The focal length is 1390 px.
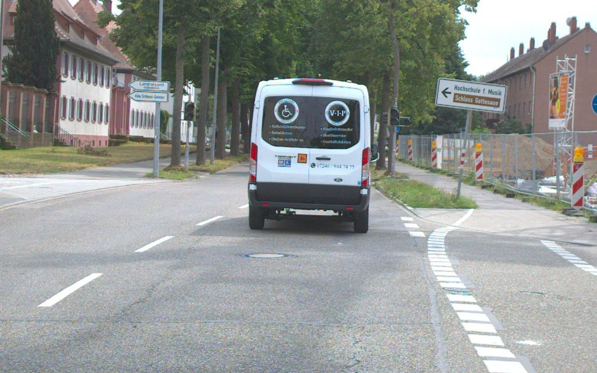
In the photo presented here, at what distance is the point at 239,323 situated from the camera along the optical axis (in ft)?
37.4

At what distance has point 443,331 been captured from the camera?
36.3 feet

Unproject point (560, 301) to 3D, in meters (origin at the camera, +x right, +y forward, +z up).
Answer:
(2.63, 13.92, -1.14)

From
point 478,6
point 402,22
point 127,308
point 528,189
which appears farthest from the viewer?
point 478,6

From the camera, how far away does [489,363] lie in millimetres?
9601

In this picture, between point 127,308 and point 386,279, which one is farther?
point 386,279

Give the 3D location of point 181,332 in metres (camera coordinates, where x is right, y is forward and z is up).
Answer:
(-0.90, 10.69, -1.12)

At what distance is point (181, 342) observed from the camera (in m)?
10.1

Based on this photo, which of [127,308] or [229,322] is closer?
[229,322]

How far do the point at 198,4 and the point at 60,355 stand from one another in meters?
44.8

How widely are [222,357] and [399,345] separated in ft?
4.99

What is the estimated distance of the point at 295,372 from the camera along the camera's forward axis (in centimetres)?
891

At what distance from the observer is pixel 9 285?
1384 centimetres

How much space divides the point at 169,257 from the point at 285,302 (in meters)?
4.71

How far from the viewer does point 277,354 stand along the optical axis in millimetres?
9627

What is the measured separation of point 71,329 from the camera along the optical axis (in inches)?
424

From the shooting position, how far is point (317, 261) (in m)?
17.2

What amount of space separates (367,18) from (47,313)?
2216 inches

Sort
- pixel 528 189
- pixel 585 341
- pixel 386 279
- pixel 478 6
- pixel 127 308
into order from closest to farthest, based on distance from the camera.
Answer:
pixel 585 341
pixel 127 308
pixel 386 279
pixel 528 189
pixel 478 6

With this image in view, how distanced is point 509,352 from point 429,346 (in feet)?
1.92

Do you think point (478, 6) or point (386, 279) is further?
point (478, 6)

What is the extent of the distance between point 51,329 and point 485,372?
11.6ft

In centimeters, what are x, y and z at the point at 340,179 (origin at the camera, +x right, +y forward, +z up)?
(67, 2170, 11)
